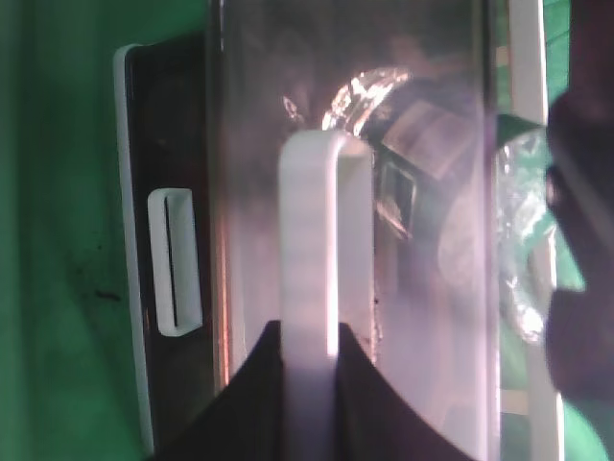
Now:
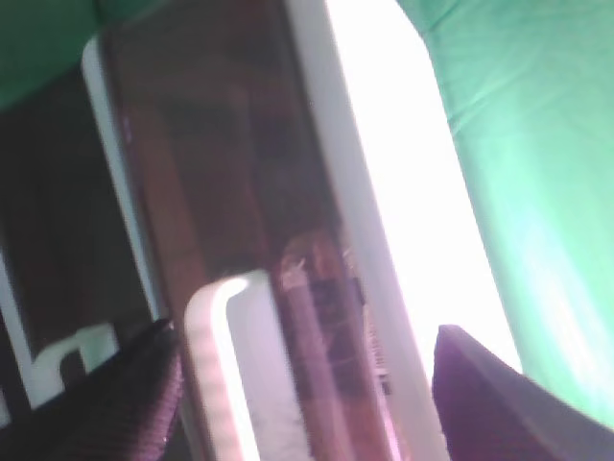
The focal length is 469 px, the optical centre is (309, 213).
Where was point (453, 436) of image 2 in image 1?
on the gripper
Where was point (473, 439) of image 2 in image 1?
on the gripper
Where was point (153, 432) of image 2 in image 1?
on the gripper
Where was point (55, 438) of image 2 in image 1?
on the gripper
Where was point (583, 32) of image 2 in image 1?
out of view
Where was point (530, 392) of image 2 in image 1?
on the gripper
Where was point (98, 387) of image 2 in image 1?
on the gripper
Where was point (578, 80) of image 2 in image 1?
out of view
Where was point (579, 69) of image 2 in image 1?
out of view
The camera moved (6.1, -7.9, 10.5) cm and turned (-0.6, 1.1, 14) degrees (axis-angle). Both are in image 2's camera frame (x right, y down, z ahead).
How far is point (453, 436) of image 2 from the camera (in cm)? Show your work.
In image 1: it moves with the camera, so can't triangulate
Estimated depth ≈ 10.5 cm
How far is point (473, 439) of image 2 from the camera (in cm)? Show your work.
In image 1: it moves with the camera, so can't triangulate
Estimated depth ≈ 9.5 cm
